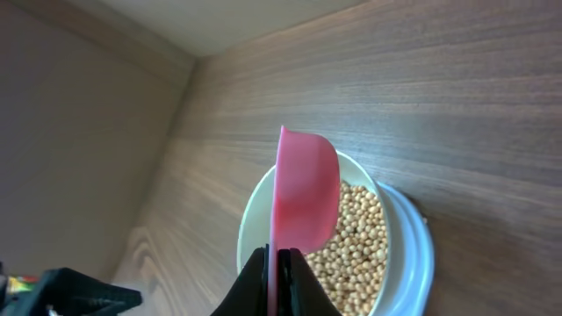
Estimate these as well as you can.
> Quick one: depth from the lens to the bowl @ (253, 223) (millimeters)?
307 mm.
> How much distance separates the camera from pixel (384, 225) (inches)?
9.8 in.
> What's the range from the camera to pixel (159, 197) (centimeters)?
80.1 cm.
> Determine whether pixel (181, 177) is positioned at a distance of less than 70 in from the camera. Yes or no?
Yes.
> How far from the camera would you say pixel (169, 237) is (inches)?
26.4 in.
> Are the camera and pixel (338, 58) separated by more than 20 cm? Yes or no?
Yes.
